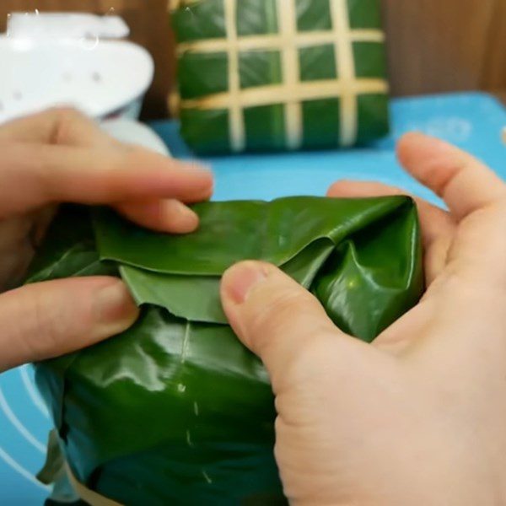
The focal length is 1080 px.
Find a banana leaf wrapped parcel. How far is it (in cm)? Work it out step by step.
Pixel: (190, 348)
Endpoints: (48, 480), (402, 196)
Span in the image = √((402 - 48)² + (480 - 196)²) = 454 px
True span ≈ 17.0 cm
Depth = focal length · true span / span in the image = 1080 · 17.0 / 454 = 40.4 cm
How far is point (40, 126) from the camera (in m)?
0.482
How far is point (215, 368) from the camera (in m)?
0.389
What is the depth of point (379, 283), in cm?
39.8
